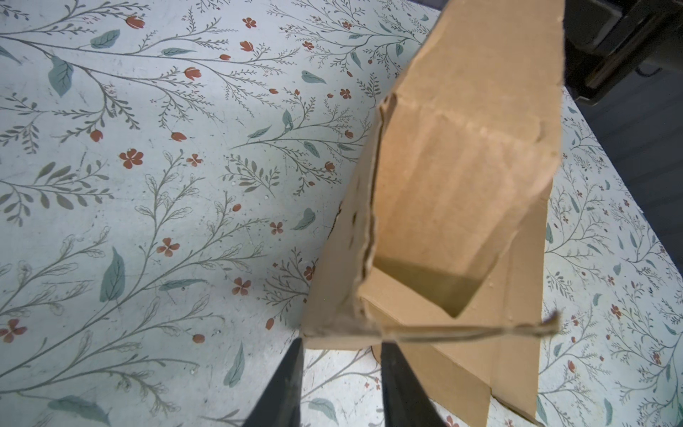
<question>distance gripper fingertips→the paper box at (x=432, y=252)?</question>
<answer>2.0 inches</answer>
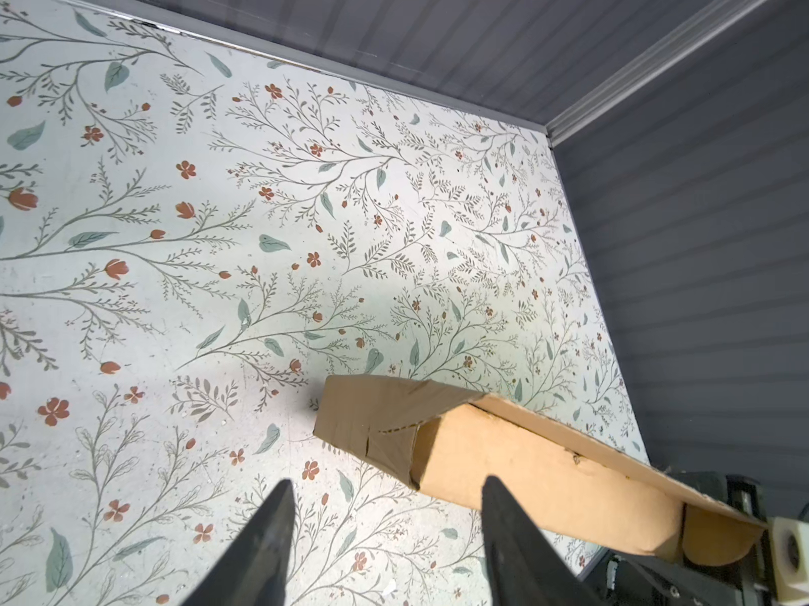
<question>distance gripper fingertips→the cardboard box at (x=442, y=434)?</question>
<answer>3.3 inches</answer>
